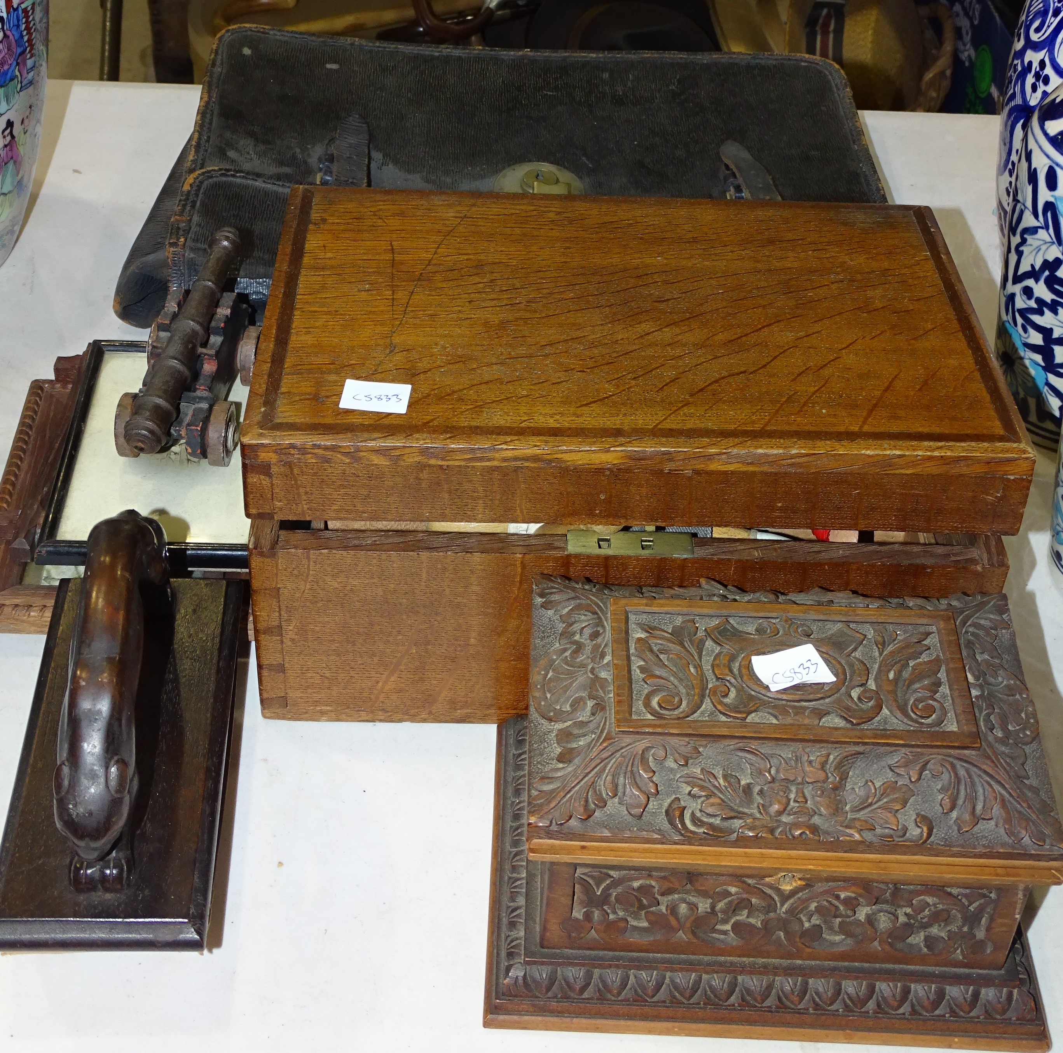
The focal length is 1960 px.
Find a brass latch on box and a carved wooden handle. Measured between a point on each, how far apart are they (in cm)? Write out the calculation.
Brass latch on box: at (629, 543), depth: about 95.3 cm
Carved wooden handle: at (106, 683), depth: about 87.6 cm
Offset across the image: about 24.6 cm
Depth offset = 95.3 - 87.6 = 7.7 cm
Distance = sqrt(offset across the image^2 + depth offset^2) = sqrt(24.6^2 + 7.7^2) = 25.8 cm
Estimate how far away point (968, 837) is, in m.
0.85
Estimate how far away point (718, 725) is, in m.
0.87
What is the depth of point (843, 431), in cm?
92.3
